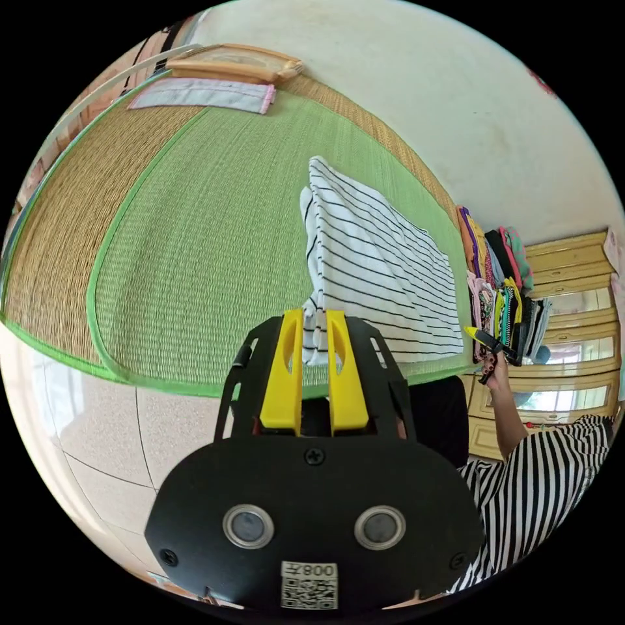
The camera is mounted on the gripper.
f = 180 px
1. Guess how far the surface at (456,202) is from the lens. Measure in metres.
1.136 metres
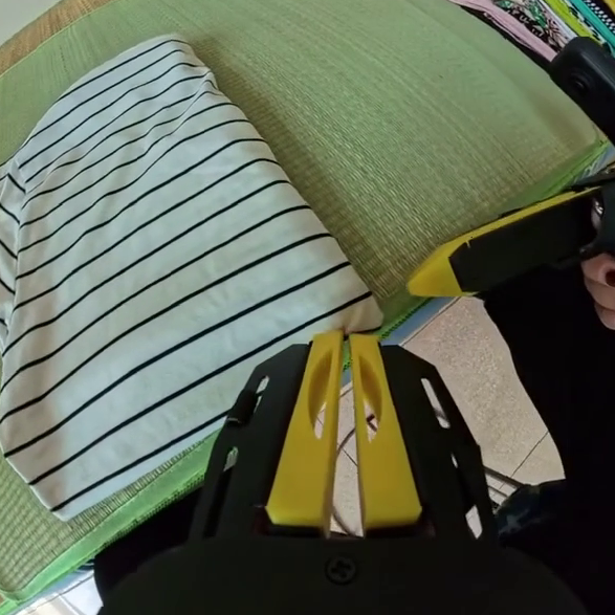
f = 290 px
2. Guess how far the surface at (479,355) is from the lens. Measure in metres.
1.132 metres
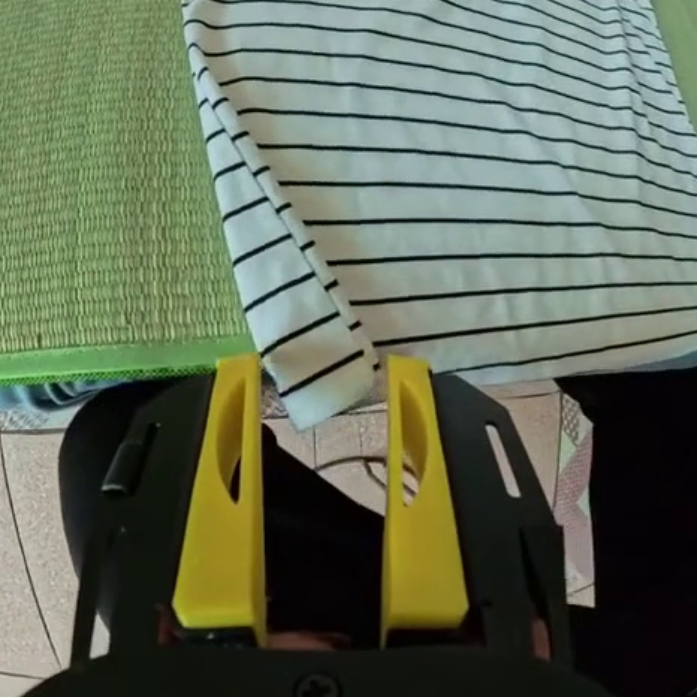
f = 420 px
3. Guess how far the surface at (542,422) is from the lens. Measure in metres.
1.332 metres
